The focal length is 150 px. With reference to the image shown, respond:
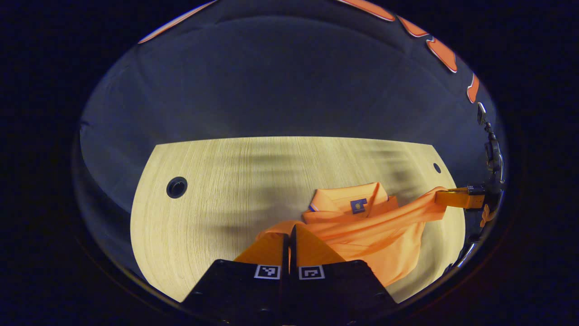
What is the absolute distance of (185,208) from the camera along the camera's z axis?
0.700 feet

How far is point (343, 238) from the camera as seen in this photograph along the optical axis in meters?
0.20

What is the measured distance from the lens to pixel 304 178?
28.7 cm

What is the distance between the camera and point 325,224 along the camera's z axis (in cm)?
21.6

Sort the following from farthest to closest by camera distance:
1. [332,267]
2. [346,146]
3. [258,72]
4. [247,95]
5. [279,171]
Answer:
[346,146] > [279,171] > [247,95] > [258,72] > [332,267]

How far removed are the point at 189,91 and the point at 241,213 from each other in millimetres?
275

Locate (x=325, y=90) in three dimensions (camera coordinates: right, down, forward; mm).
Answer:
(65, -162, 229)

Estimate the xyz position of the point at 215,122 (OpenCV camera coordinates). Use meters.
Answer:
(-0.166, -0.111, 0.279)

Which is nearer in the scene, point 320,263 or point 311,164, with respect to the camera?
point 320,263

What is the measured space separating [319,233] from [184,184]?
28.6 centimetres

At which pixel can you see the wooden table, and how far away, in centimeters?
(217, 199), 23.8 centimeters

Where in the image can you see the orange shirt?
(375, 235)

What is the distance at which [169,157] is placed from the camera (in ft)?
0.94

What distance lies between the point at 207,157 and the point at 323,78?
30.7 cm

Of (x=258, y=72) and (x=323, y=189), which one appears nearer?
(x=258, y=72)

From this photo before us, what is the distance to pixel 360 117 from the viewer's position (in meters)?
0.30

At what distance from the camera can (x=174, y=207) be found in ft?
0.69

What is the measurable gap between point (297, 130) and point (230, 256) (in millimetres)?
328

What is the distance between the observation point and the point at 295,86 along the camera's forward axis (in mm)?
221
